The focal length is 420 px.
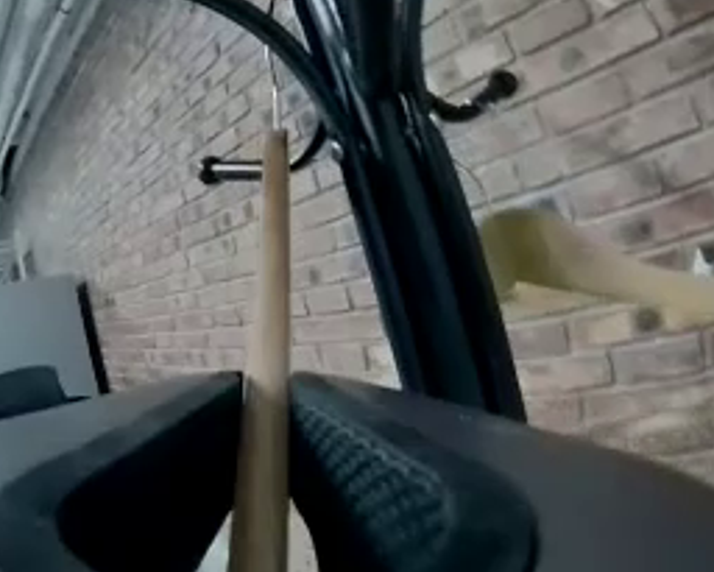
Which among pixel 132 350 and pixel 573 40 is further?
pixel 132 350

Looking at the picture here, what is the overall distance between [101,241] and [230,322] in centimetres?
87.8

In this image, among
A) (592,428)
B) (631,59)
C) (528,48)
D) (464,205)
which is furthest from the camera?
(592,428)

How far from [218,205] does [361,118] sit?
0.860m

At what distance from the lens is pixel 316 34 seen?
0.200m

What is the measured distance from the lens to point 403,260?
203 millimetres

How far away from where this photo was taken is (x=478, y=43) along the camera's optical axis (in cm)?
53.9

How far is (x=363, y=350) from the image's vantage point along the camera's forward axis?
0.814m

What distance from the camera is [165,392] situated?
0.097 meters

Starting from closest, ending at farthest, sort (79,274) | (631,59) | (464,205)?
(464,205) → (631,59) → (79,274)

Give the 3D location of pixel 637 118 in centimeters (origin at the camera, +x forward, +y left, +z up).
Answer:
(46.0, -35.2, 18.2)

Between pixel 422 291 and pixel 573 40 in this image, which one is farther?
pixel 573 40

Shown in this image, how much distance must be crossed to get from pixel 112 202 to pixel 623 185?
5.023 ft

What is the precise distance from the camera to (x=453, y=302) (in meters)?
0.206

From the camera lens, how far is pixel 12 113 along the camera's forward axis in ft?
5.467

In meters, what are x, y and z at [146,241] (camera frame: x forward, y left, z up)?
(1.252, 0.677, 0.123)

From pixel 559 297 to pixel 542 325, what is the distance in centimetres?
4.8

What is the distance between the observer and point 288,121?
78.6 cm

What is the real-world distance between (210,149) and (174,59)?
316mm

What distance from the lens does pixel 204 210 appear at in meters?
1.017

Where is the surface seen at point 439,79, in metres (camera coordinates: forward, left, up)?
(0.589, -0.134, 0.302)

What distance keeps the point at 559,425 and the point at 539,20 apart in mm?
566

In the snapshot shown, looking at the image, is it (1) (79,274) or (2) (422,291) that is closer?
(2) (422,291)
